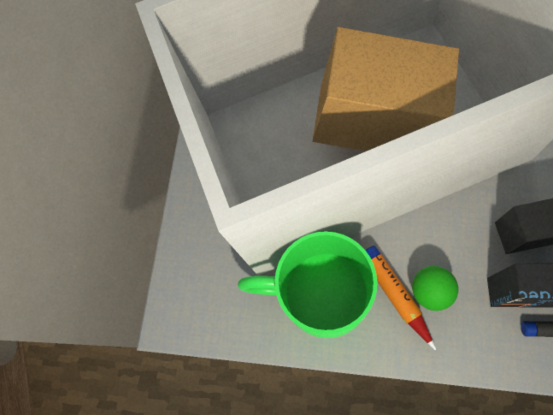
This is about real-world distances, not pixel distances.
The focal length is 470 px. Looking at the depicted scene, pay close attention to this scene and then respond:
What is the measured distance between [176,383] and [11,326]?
2.451ft

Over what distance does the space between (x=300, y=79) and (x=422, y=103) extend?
21.2 centimetres

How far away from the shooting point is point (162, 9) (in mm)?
364

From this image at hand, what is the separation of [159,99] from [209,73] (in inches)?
26.64

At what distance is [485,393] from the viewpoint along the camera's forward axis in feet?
4.00

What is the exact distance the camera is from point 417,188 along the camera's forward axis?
0.39 meters

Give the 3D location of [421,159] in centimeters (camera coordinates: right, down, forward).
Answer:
(10.3, -3.4, 32.5)

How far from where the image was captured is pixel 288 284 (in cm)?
44.9

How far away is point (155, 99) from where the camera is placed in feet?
3.50

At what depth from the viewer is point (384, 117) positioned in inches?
13.72

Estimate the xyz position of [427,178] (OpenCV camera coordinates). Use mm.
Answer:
(123, -24, 376)

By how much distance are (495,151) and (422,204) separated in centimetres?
9.6

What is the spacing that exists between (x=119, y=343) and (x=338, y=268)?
0.69 metres

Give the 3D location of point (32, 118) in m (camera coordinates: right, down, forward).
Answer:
(-0.342, -0.124, 0.657)

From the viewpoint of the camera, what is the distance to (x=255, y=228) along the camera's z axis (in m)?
0.32

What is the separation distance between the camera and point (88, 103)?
2.606 ft

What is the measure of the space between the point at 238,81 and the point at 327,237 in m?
0.20

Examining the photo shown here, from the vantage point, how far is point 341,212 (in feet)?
1.21
